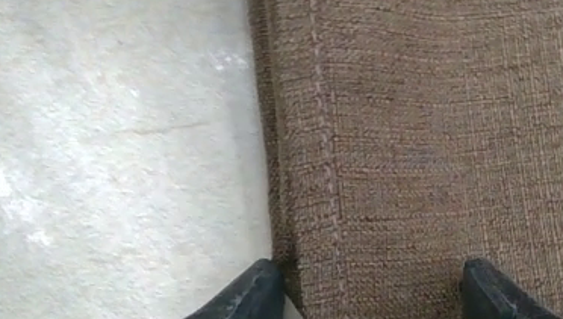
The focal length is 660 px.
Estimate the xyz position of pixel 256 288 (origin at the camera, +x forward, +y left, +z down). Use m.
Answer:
(0.123, 0.004, 0.024)

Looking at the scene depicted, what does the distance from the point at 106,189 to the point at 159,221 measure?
0.014m

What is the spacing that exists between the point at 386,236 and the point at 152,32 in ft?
0.236

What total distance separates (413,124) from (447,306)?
0.143 feet

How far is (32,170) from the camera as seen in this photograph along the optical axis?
158 millimetres

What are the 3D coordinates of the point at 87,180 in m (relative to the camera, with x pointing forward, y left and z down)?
(0.158, 0.043, 0.005)

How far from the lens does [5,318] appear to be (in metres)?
0.156

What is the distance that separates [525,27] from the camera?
0.155 metres

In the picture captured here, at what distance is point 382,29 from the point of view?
155mm

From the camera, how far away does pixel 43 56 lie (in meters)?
0.160

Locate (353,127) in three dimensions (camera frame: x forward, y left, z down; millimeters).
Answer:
(153, -17, -7)

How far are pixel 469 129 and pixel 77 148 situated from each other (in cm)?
9.1

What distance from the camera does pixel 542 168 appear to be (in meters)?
0.151

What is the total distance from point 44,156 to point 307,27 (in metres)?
0.066

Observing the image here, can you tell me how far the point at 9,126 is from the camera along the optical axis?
15.9cm

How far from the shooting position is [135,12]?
160mm

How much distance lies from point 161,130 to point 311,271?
1.87 inches

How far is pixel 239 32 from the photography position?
0.523ft
